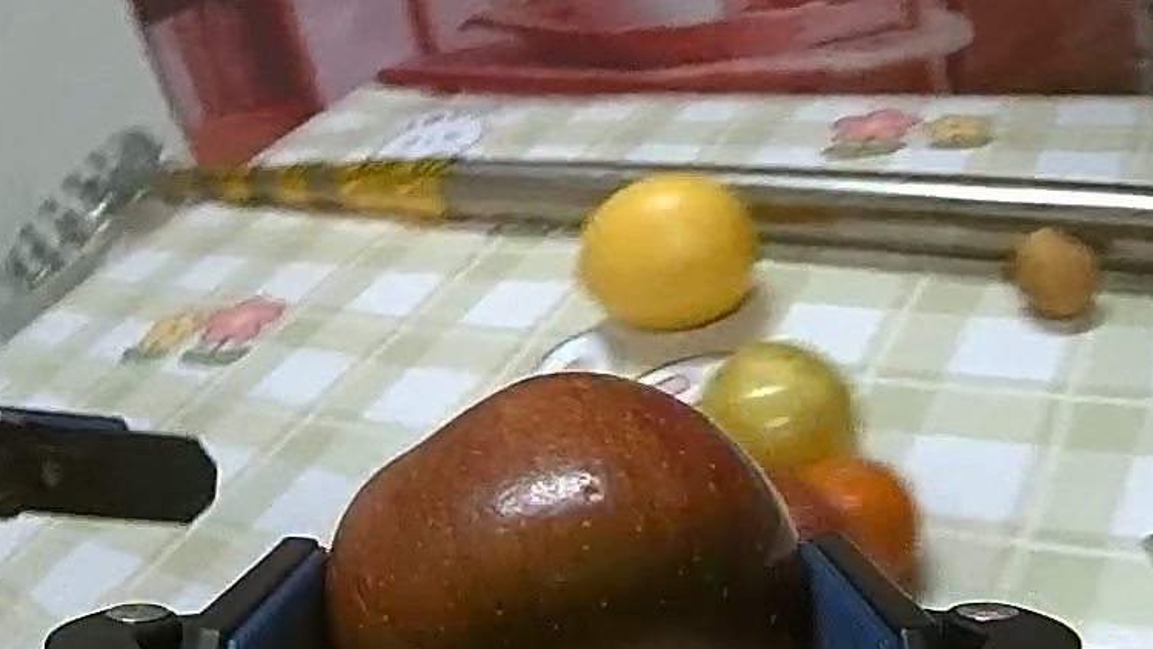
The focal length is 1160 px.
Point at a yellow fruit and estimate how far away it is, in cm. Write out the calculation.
Pixel: (672, 249)
Edges: (578, 252), (757, 252)
Apparent size = 757 - 578 = 179 px
Physical size ≈ 6.2 cm
Depth = focal length · physical size / apparent size = 1160 · 6.2 / 179 = 40.2 cm
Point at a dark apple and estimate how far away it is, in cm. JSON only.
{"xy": [560, 591], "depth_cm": 11.4}
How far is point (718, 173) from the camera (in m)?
0.45
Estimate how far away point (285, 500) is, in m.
0.38
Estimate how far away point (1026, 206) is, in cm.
36.9
